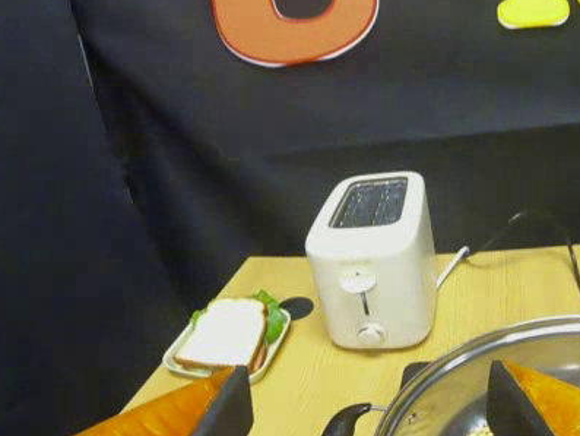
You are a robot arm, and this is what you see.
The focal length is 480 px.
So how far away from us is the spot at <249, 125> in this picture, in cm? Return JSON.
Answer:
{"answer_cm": 77.1}
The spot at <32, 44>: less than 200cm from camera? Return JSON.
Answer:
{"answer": true}
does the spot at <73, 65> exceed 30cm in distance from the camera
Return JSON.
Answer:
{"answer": true}
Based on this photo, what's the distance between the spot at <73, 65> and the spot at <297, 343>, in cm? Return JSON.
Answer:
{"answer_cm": 64.6}
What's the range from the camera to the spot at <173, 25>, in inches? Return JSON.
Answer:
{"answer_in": 28.7}
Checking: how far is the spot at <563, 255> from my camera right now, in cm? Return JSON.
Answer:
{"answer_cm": 61.0}
